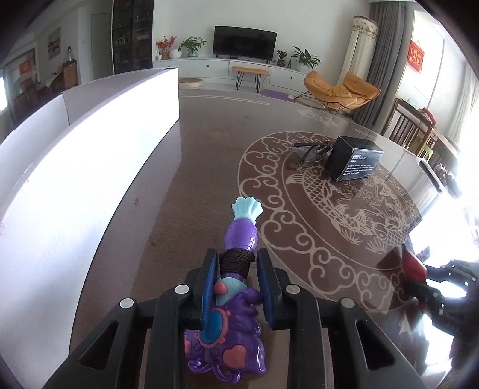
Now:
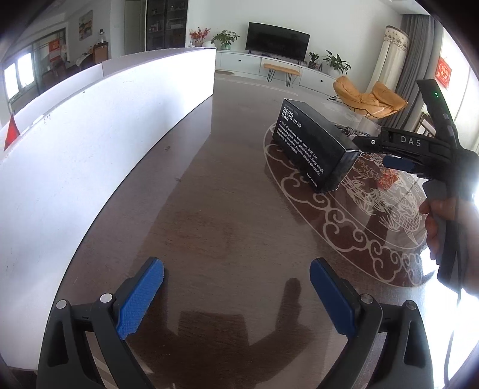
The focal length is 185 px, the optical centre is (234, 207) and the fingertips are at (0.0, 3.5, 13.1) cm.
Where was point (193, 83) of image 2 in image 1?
[156, 113]
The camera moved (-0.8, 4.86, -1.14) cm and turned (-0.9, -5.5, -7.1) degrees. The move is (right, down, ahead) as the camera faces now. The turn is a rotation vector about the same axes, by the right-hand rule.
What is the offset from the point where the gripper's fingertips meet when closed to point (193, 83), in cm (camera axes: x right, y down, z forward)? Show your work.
Same point in image 1: (156, 113)
Lens distortion: too large to triangulate
Estimated depth ~ 23.5 cm
Right of the camera ~ -6.4 cm
Down from the camera ~ -19.4 cm
Offset = (right, down, depth) - fingertips = (-6.4, -19.4, 23.5) - (0.0, 3.5, 13.1) = (-6.4, -22.9, 10.4) cm
Between the fingers? no
